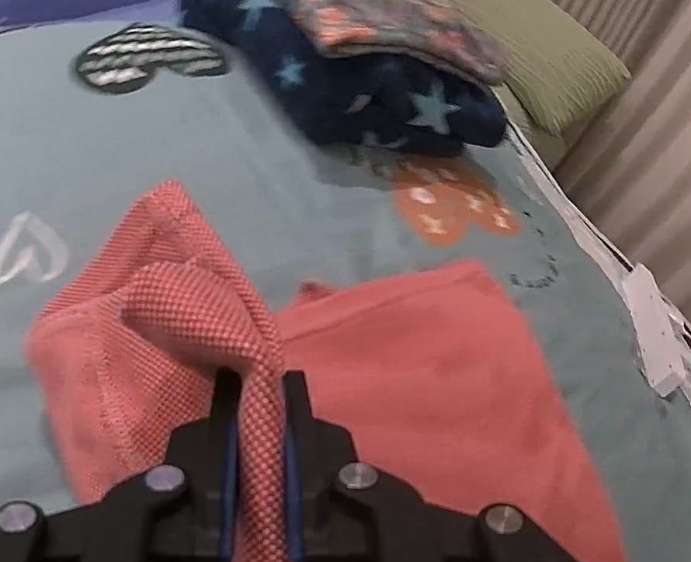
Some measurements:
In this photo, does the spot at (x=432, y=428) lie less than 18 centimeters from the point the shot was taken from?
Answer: no
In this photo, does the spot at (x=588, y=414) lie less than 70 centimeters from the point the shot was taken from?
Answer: yes
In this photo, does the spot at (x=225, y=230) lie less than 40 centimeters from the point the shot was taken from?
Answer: yes
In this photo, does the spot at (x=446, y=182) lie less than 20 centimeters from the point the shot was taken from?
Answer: no
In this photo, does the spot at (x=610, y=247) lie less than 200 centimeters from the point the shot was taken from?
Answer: yes
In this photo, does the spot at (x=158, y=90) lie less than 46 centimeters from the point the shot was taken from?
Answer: yes
